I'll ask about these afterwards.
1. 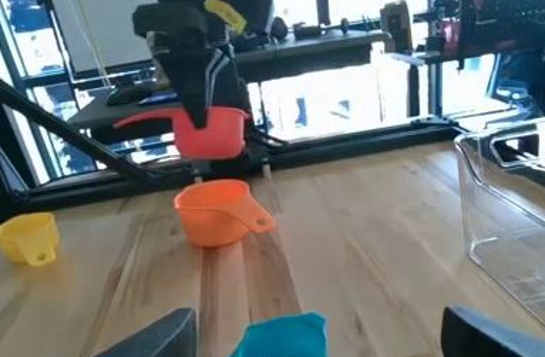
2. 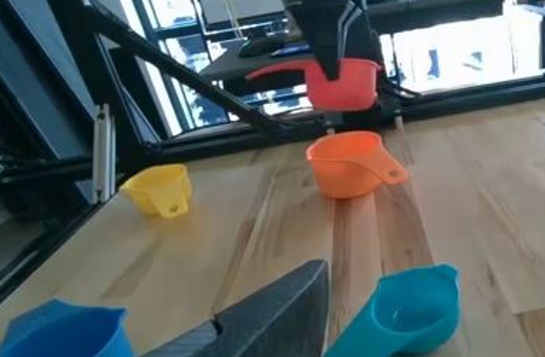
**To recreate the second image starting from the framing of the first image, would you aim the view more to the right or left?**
left

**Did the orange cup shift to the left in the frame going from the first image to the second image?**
no

